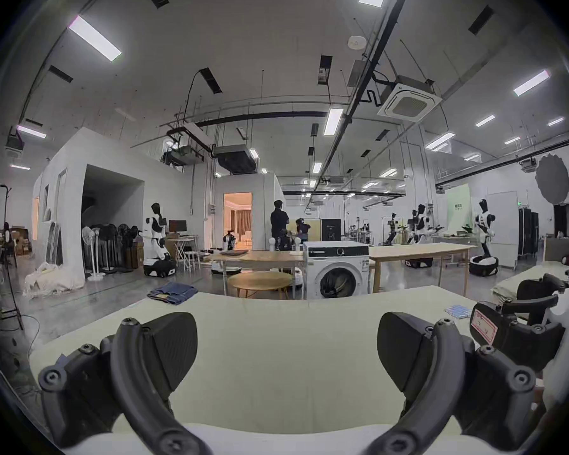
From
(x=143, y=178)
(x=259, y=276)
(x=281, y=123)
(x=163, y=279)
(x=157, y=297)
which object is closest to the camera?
(x=157, y=297)

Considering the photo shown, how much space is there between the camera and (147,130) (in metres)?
5.214

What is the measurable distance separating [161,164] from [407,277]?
714.0cm

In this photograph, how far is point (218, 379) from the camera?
0.369 metres

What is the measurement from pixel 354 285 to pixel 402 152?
695.9 cm

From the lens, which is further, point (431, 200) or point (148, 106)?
point (431, 200)

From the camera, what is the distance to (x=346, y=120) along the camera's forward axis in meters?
3.695

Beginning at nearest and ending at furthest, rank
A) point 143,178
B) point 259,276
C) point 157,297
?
point 157,297 → point 259,276 → point 143,178

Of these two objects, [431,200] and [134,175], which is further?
[431,200]

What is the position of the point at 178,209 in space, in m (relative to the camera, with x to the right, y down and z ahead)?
(-3.521, -0.591, 5.311)

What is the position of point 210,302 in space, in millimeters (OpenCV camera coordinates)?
(-436, 440, 944)

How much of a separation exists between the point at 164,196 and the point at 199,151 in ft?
6.616

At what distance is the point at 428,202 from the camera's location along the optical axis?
525.7 centimetres

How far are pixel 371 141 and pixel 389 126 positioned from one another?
1.503m

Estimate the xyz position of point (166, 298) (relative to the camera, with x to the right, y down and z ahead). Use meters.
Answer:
(-0.673, 0.406, 0.843)

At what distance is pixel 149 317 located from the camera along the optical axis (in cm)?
63.5

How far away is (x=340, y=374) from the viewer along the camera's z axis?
395 mm

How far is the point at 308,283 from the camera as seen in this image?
1.566 m

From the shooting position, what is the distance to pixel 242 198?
22.155ft

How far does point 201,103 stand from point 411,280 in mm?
7664

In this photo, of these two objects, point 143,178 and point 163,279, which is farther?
point 143,178

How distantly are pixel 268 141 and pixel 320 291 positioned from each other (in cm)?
797.7

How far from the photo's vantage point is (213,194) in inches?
252.16
